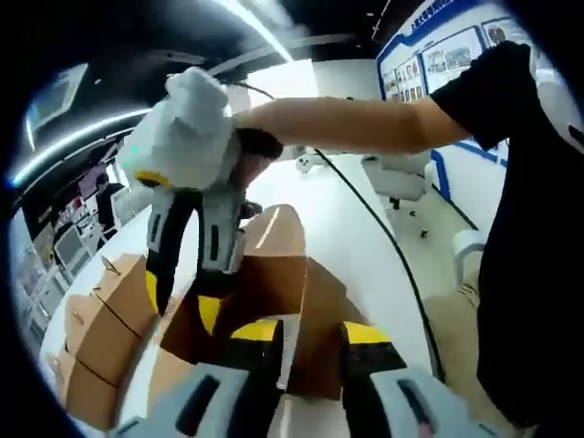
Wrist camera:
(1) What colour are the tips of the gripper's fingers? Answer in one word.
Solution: Yellow
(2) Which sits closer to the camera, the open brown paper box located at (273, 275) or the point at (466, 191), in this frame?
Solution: the open brown paper box located at (273, 275)
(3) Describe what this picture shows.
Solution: A wide-angle view of a room where a person in a black shirt holds a gripper over brown boxes on a white table, with another gripper's fingers at the bottom of the view.
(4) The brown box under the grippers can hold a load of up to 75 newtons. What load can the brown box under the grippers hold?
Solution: Up to 75 newtons
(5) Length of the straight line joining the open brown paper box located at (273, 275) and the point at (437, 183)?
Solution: 7.9 ft
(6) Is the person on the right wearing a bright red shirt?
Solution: No, it's black.
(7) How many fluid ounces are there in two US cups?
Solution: 16 fluid ounces
